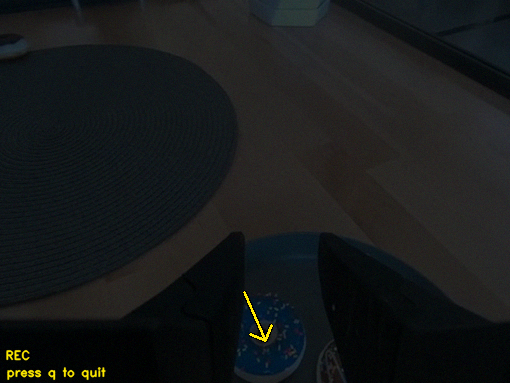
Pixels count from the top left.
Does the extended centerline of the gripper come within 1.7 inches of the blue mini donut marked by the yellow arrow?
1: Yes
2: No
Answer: 2
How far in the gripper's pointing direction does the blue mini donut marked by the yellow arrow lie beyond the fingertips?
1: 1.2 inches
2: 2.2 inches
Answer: 2
